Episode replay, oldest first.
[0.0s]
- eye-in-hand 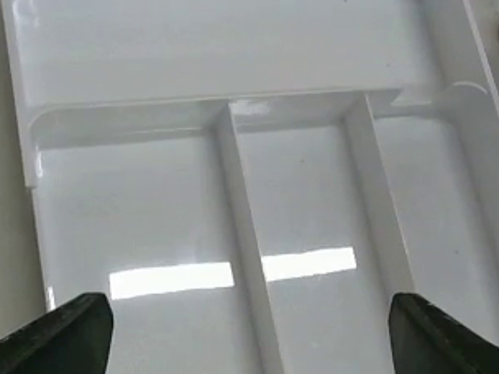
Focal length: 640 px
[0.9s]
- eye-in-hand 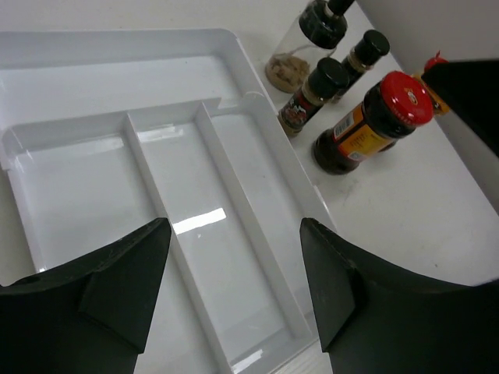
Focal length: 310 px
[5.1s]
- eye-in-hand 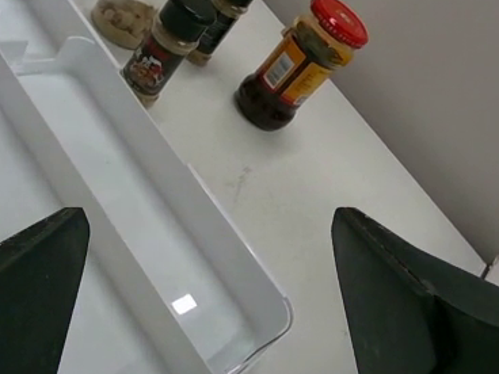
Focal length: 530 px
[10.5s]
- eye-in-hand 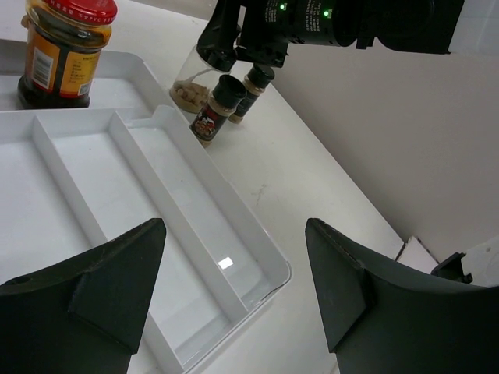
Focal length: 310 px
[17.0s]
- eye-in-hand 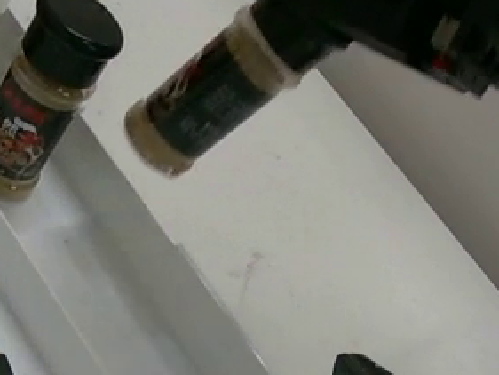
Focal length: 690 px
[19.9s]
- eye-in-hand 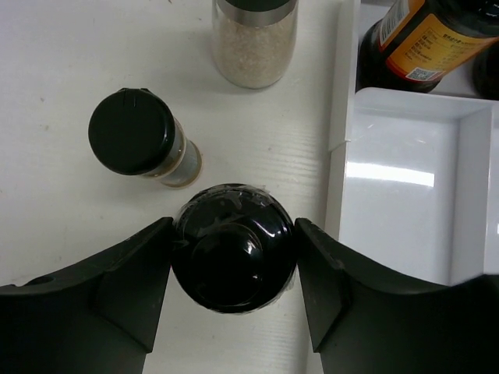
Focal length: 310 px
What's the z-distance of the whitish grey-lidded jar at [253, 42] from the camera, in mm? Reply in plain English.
The distance between the lens and the whitish grey-lidded jar at [253, 42] is 185 millimetres.

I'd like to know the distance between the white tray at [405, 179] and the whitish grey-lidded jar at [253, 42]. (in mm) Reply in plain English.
A straight line from the white tray at [405, 179] to the whitish grey-lidded jar at [253, 42] would be 157 millimetres long.

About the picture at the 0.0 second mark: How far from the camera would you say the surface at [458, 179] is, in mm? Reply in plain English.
The distance from the camera to the surface at [458, 179] comes out to 398 millimetres.

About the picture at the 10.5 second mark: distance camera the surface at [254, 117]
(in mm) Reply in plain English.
The surface at [254, 117] appears at a camera distance of 593 millimetres.

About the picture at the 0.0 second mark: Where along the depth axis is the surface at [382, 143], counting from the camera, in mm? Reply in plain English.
In camera coordinates, the surface at [382, 143] has a depth of 392 millimetres.

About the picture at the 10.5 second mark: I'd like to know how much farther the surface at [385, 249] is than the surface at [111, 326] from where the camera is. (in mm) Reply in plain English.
With the surface at [111, 326] set to zero depth, the surface at [385, 249] sits at 497 millimetres.

